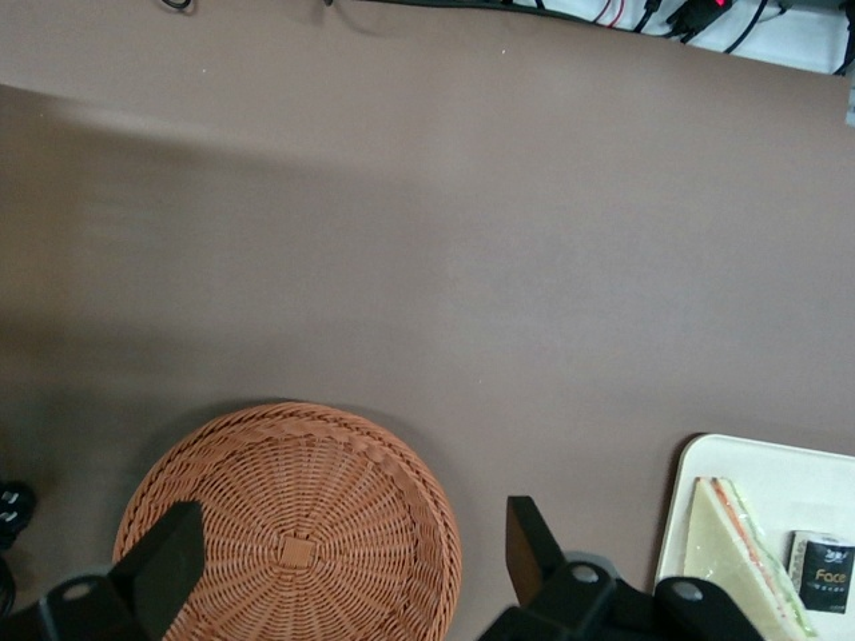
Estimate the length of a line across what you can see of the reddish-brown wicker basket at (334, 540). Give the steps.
True size ≈ 27.5 cm
Edge pixels: (123, 522), (454, 522)
Size in the image = 454 − 123 = 331 px
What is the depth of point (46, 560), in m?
0.470
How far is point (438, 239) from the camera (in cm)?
49.6
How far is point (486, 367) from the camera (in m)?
0.507
